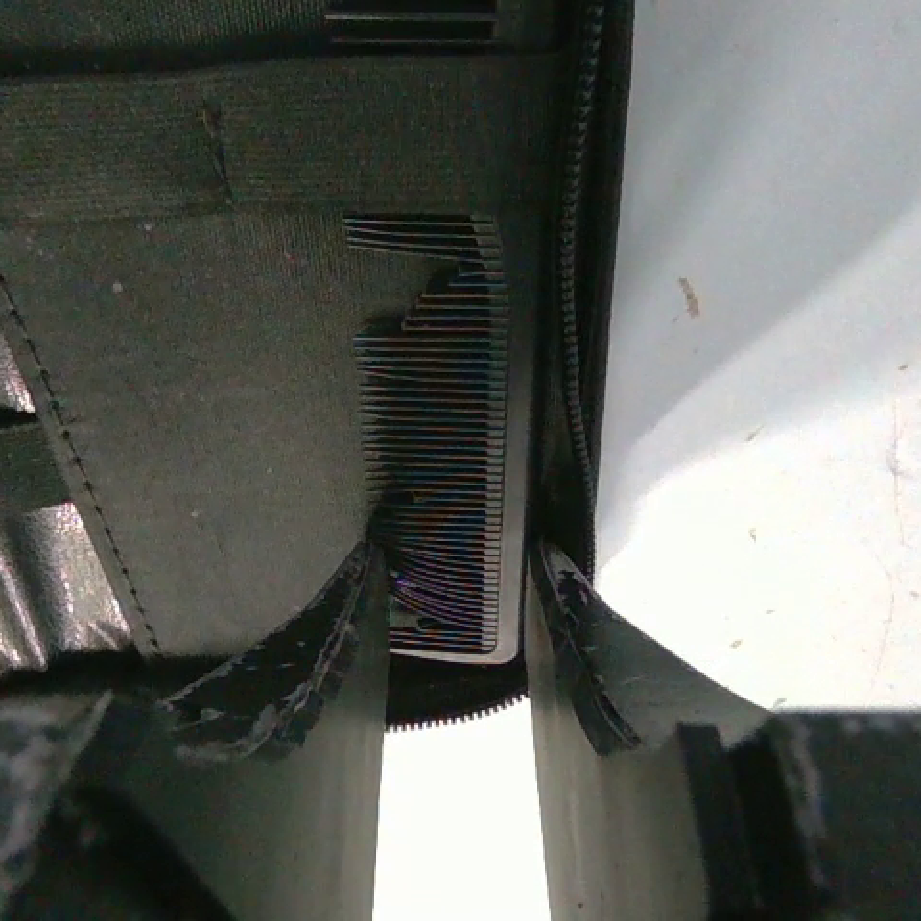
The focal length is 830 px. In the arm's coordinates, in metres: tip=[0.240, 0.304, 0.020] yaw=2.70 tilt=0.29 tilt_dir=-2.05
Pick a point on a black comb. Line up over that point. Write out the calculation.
Black comb: pixel (436, 369)
Where the gripper would land: (460, 558)
Error right in the picture: about -0.004 m
Error up in the picture: about 0.040 m
Picture right, in the arm's axes = (cos(yaw), sin(yaw)) = (cos(2.70), sin(2.70)) = (-0.904, 0.427)
Picture up, in the arm's axes = (-sin(yaw), cos(yaw)) = (-0.427, -0.904)
Move = error right * picture right + error up * picture up = -0.004 * (-0.904, 0.427) + 0.040 * (-0.427, -0.904) = (-0.013, -0.038) m
New position = tip + move = (0.240, 0.304) + (-0.013, -0.038) = (0.227, 0.266) m
Length of the move = sqrt((-0.013)^2 + (-0.038)^2) = 0.040 m
Lined up before the move (within 0.02 m)? 0.040 >= 0.02, so no
